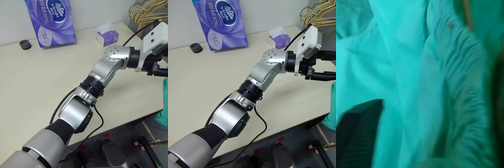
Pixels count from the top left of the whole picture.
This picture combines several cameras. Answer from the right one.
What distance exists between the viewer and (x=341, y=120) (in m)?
0.080

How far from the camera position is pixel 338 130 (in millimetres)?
73

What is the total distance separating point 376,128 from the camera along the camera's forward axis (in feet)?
0.299

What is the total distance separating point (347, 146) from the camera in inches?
2.61

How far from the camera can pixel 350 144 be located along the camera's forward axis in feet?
0.222

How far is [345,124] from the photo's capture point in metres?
0.076

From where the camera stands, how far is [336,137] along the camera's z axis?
7.0cm

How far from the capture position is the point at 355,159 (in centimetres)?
7.0
